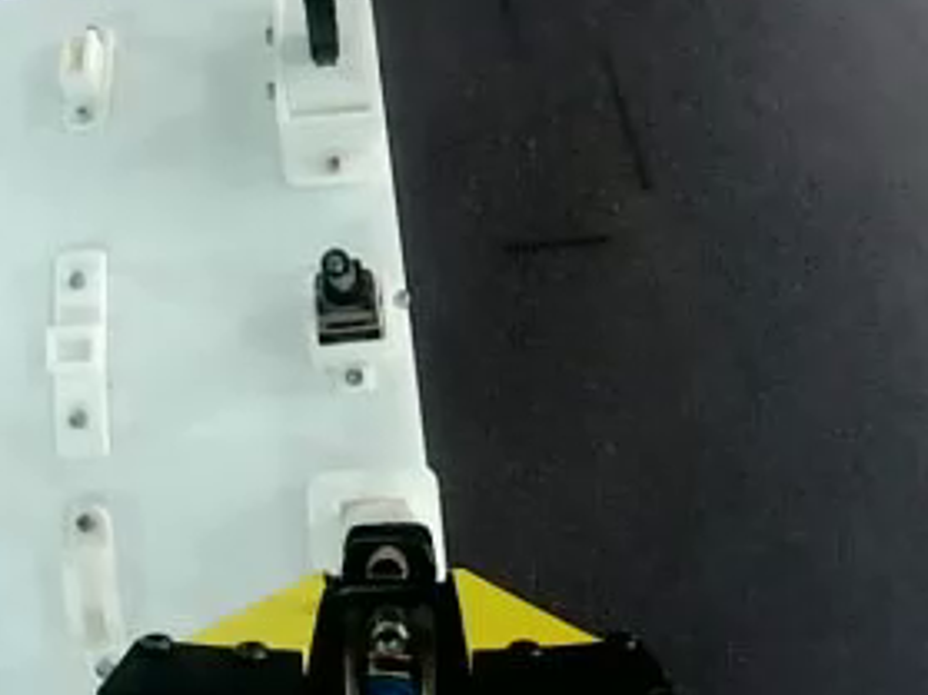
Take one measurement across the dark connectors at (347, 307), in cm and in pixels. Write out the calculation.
Real span ≈ 2.2 cm
Edge pixels: (343, 250), (350, 339)
Span in the image = sqrt((350 - 343)^2 + (339 - 250)^2) = 89 px
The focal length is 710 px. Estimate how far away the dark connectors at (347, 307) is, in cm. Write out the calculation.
Distance = focal length * real span / span in the image = 710 * 2.2 / 89 = 17.6 cm
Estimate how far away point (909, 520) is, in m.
0.208
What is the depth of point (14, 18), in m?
0.205
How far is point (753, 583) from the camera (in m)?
0.198
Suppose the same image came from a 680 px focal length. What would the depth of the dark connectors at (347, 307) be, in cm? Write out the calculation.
Distance = focal length * real span / span in the image = 680 * 2.2 / 89 = 16.8 cm
